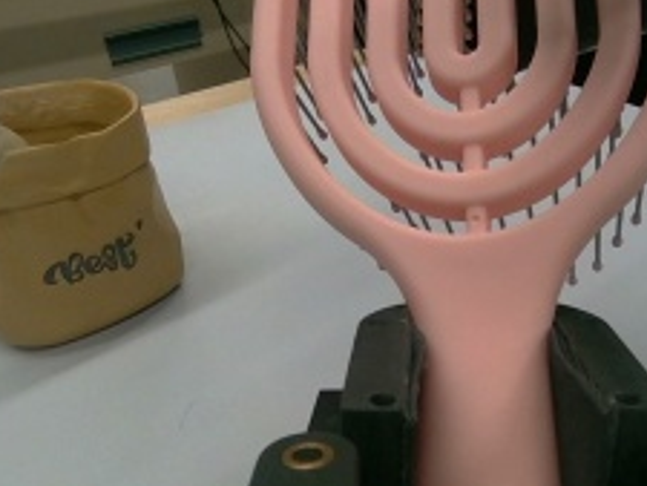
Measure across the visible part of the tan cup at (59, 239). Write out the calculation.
Physical size ≈ 10.0 cm
Endpoints: (11, 91), (89, 332)
Size in the image = √((89 − 11)² + (332 − 91)²) = 253 px
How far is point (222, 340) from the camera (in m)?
0.24
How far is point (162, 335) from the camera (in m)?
0.25
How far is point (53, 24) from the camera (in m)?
1.24
